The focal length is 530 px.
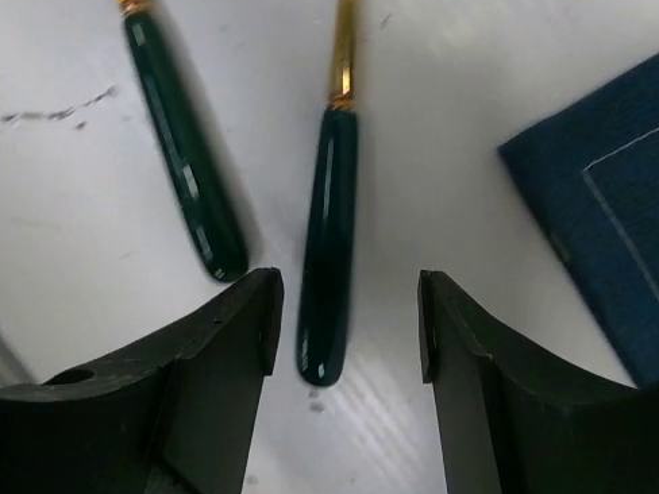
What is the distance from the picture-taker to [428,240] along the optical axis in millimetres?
158

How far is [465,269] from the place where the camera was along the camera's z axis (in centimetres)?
15.9

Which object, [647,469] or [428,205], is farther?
[428,205]

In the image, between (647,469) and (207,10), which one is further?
(207,10)

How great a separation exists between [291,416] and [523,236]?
97mm

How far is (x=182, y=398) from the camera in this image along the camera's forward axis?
8.4cm

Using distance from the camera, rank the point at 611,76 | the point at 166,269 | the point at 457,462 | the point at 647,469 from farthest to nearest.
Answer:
1. the point at 166,269
2. the point at 611,76
3. the point at 457,462
4. the point at 647,469

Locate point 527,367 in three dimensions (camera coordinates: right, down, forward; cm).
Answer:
(3.0, 1.9, 8.0)

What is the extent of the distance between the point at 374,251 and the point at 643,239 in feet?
0.256

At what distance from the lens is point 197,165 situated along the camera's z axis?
157mm

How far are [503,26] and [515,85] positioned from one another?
0.054 feet

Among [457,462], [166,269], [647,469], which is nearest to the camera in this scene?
[647,469]

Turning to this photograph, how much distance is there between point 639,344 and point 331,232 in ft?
0.323

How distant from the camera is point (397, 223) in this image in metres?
0.159

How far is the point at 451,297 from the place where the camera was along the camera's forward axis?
0.393 feet

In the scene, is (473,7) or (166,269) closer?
(473,7)

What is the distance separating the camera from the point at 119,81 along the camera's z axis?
0.532 ft

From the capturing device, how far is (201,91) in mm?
158

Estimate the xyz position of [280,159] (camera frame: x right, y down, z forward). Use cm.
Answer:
(-1.5, -2.6, 16.0)

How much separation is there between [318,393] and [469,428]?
0.324 ft

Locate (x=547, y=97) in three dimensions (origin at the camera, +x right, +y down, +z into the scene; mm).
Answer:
(61, -42, 141)

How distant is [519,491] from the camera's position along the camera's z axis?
0.062 m

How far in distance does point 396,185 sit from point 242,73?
5.6 cm
